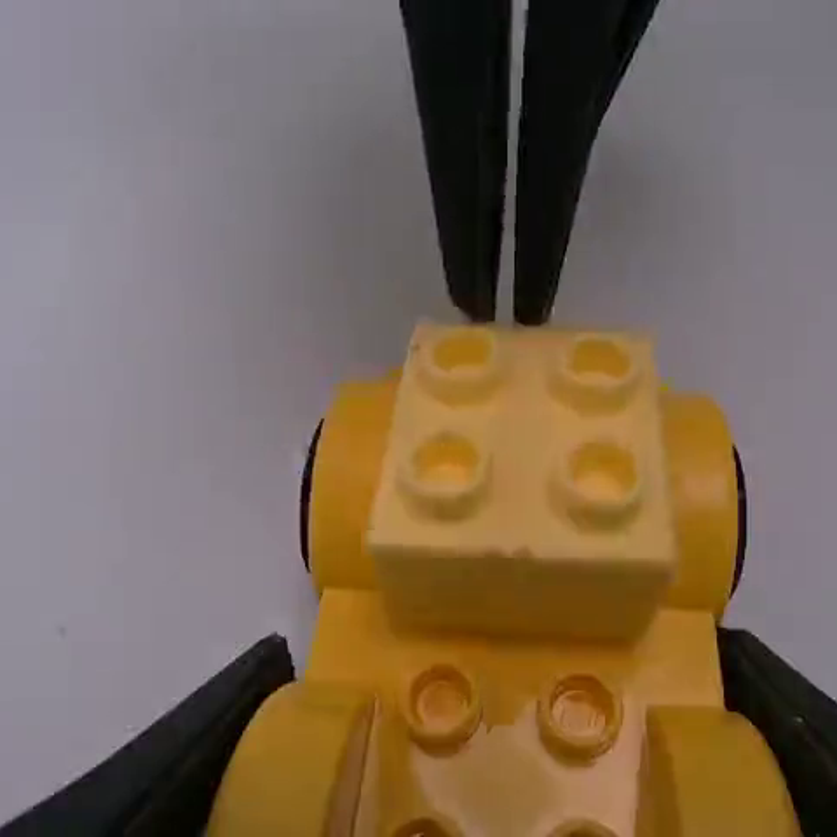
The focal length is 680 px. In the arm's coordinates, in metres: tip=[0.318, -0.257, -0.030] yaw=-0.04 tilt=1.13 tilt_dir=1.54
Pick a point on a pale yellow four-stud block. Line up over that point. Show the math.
Pale yellow four-stud block: pixel (520, 473)
Spot straight below the gripper: (504, 672)
Gap right in the picture ≈ 0.002 m
Gap up in the picture ≈ 0.010 m
Picture right, in the arm's axes = (cos(yaw), sin(yaw)) = (cos(-0.04), sin(-0.04)) = (0.999, -0.040)
Picture up, in the arm's axes = (-sin(yaw), cos(yaw)) = (0.040, 0.999)
Move = gap right × picture right + gap up × picture up = 0.002 × (0.999, -0.040) + 0.010 × (0.040, 0.999) = (0.002, 0.010) m
Goal = tip + move = (0.318, -0.257) + (0.002, 0.010) = (0.320, -0.247) m
Length of the move = √(0.002² + 0.010²) = 0.010 m
Lined up before moving (within 0.02 m)? 0.010 < 0.02, so yes
